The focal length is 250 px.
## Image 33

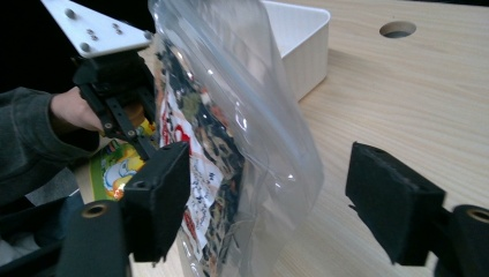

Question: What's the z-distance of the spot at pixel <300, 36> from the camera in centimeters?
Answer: approx. 36.3 centimeters

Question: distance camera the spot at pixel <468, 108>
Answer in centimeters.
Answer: approx. 27.0 centimeters

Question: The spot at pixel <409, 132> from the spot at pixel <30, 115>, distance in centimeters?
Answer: approx. 44.8 centimeters

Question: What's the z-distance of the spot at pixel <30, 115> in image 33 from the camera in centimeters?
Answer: approx. 30.9 centimeters

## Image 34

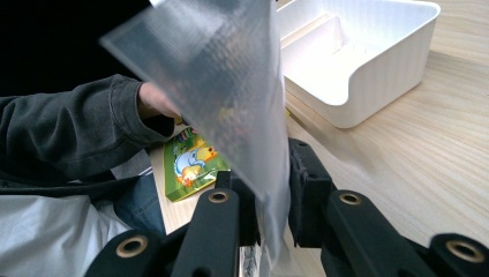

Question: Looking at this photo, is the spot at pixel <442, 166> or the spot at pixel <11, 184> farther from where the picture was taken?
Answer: the spot at pixel <11, 184>

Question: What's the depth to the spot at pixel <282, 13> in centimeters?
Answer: approx. 41.7 centimeters

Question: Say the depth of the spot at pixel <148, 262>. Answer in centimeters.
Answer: approx. 5.0 centimeters

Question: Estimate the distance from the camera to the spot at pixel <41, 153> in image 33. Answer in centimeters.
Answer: approx. 32.9 centimeters

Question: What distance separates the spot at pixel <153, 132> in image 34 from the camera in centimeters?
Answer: approx. 37.4 centimeters

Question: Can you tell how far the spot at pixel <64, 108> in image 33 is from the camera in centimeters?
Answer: approx. 29.3 centimeters

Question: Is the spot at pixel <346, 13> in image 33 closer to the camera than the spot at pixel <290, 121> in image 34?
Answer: no

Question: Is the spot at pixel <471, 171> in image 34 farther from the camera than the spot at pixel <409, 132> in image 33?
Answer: no

